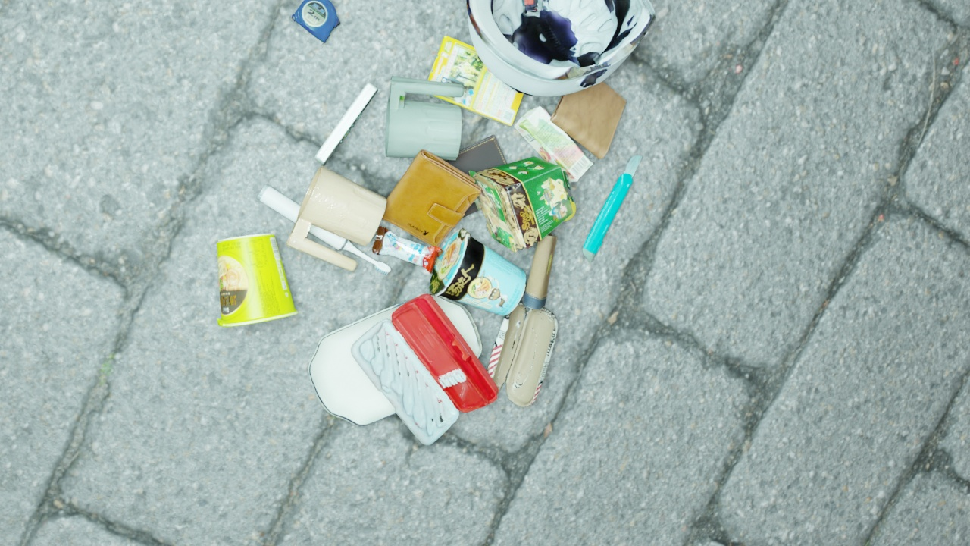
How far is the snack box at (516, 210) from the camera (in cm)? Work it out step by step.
Endpoints: (476, 206), (568, 184)
True size ≈ 13.9 cm
Size in pixels = √((568 - 476)² + (206 - 184)²) = 95 px
Focal length ≈ 700 px
Distance from the camera = focal length × true size / size in pixels = 700 × 13.9 / 95 = 102.4 cm
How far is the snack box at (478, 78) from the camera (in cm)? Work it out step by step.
Endpoints: (433, 63), (522, 100)
True size ≈ 14.2 cm
Size in pixels = √((522 - 433)² + (100 - 63)²) = 96 px
Distance from the camera = focal length × true size / size in pixels = 700 × 14.2 / 96 = 103.5 cm
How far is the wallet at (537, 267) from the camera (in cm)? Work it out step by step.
Endpoints: (548, 235), (532, 309)
True size ≈ 11.6 cm
Size in pixels = √((548 - 532)² + (309 - 235)²) = 76 px
Distance from the camera = focal length × true size / size in pixels = 700 × 11.6 / 76 = 106.8 cm
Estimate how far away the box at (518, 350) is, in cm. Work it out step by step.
Endpoints: (543, 307), (512, 402)
True size ≈ 15.7 cm
Size in pixels = √((543 - 512)² + (402 - 307)²) = 100 px
Distance from the camera = focal length × true size / size in pixels = 700 × 15.7 / 100 = 109.9 cm
